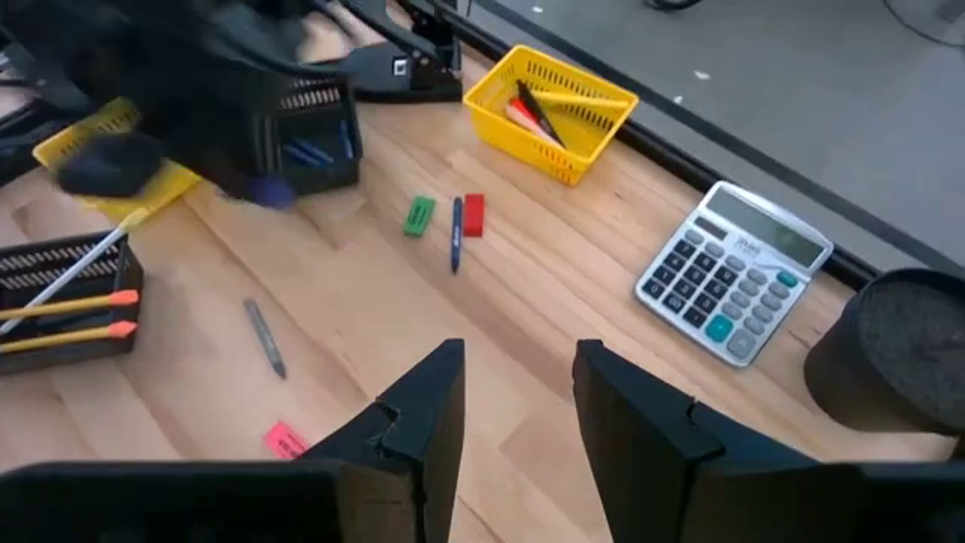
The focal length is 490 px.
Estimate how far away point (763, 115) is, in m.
1.693
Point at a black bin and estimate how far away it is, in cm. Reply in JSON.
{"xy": [885, 361], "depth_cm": 33.2}
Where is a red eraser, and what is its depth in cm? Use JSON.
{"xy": [474, 213], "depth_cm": 50.3}
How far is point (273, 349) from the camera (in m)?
0.436
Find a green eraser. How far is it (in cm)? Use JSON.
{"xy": [424, 204], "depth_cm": 50.9}
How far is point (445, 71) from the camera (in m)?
0.560
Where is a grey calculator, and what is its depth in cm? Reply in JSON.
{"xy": [726, 279], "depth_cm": 44.4}
